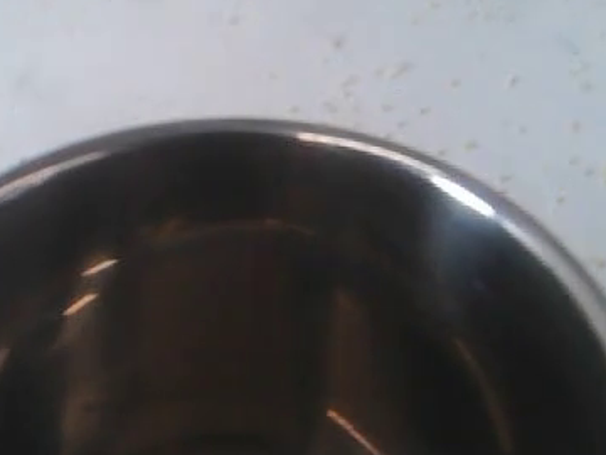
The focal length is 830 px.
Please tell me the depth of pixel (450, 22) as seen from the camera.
approximately 23.0 centimetres
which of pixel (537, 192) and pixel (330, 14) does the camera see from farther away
pixel (330, 14)
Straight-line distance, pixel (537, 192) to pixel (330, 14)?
approximately 8.1 centimetres
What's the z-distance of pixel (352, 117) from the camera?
approximately 20.8 centimetres
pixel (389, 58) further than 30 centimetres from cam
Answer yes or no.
no
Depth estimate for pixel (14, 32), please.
approximately 23.4 centimetres
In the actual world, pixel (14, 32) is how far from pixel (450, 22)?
approximately 12.3 centimetres
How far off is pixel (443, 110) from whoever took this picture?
approximately 20.8 centimetres
